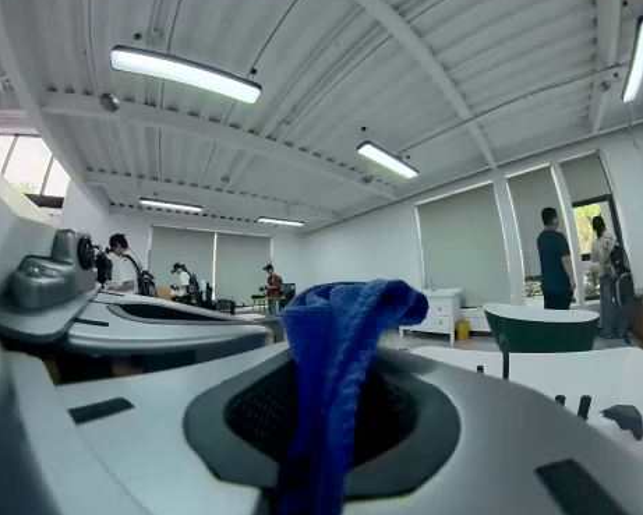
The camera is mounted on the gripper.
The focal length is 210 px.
What distance separates pixel column 445, row 279 from the camera, in metres? No need to be exact. Just the number. 3.6
What's the camera's distance to pixel column 327, row 152, in metres? No need to be exact. Just the number. 2.8
dist pixel column 225, row 242 to the cloth @ column 329, row 402, in metres? No need to be exact. Just the number. 5.7
how far is pixel column 445, row 279 from pixel column 327, row 152 in real life
Answer in metres. No need to be exact. Just the number. 3.0
Which is the more faraway one, pixel column 163, row 193 or pixel column 274, row 212? pixel column 274, row 212
Taking depth into account, what's the distance between pixel column 315, row 212 and pixel column 163, row 193, in metres? No need to be exact. Just the number. 3.3
ok so pixel column 183, row 254 and the cloth @ column 329, row 402, which one is further away from the camera in this shot pixel column 183, row 254
